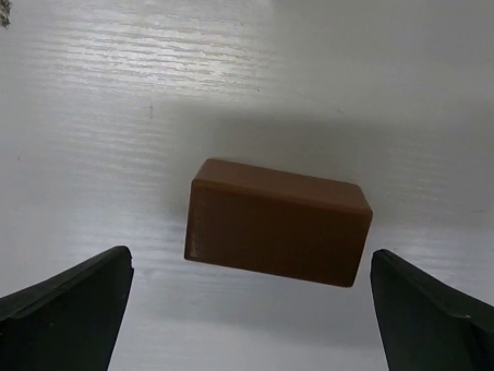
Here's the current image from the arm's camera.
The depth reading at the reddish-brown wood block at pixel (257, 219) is fourteen centimetres.
